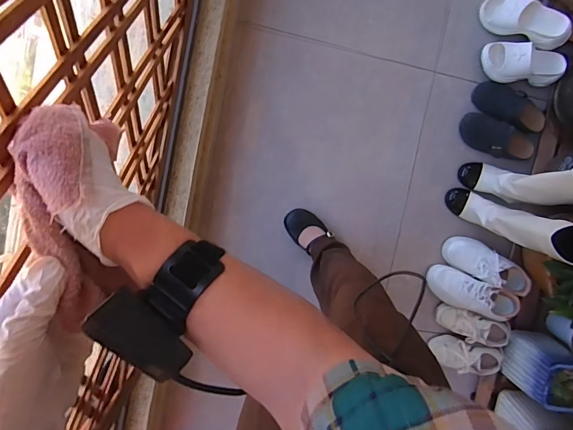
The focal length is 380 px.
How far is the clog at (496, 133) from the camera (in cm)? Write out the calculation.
Opposite edges: (459, 123), (533, 152)
True size parallel to the image plane ≈ 24.1 cm
Apparent size = √((533 − 459)² + (152 − 123)²) = 79 px
Depth = focal length × true size ÷ apparent size = 380 × 24.1 ÷ 79 = 115.9 cm
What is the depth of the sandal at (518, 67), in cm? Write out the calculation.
Opposite edges: (480, 59), (567, 68)
True size parallel to the image plane ≈ 25.8 cm
Apparent size = √((567 − 480)² + (68 − 59)²) = 87 px
Depth = focal length × true size ÷ apparent size = 380 × 25.8 ÷ 87 = 112.7 cm
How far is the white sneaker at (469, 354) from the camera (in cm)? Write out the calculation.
Opposite edges: (428, 345), (501, 366)
True size parallel to the image plane ≈ 24.1 cm
Apparent size = √((501 − 428)² + (366 − 345)²) = 76 px
Depth = focal length × true size ÷ apparent size = 380 × 24.1 ÷ 76 = 120.5 cm
